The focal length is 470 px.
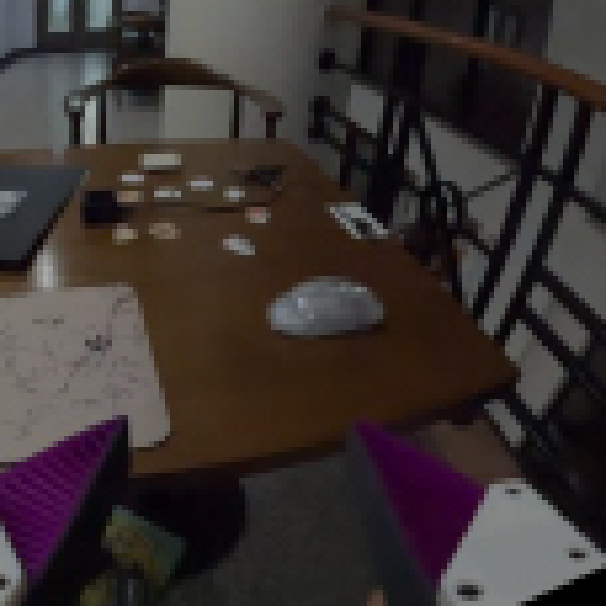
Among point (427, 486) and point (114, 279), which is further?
point (114, 279)

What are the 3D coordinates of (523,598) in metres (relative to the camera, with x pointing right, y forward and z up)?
(0.045, 0.067, -0.057)

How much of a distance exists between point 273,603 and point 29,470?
1018 mm

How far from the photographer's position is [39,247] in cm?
51.4

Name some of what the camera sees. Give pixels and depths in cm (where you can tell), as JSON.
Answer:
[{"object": "pale grey mouse", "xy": [321, 310], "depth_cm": 47.3}, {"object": "railing", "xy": [603, 172]}, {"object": "brown wooden table", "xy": [178, 348], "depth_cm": 42.7}, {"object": "light patterned mouse mat", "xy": [13, 358], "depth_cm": 36.4}]

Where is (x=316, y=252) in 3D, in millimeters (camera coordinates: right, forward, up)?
(18, 611, 66)

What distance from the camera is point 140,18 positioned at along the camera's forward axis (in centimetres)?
389.6

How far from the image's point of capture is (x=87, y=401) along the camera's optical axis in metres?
0.351

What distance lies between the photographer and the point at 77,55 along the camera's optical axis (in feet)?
18.848

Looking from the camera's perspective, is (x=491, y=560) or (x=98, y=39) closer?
(x=491, y=560)

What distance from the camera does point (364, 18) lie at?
1336 mm

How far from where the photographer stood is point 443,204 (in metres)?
1.234

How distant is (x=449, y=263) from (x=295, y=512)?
0.770 meters

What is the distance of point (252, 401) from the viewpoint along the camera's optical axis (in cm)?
39.1

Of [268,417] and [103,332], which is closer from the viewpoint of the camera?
[268,417]

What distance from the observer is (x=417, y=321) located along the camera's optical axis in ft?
1.715

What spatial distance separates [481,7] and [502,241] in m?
4.330

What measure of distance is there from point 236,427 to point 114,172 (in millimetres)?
541
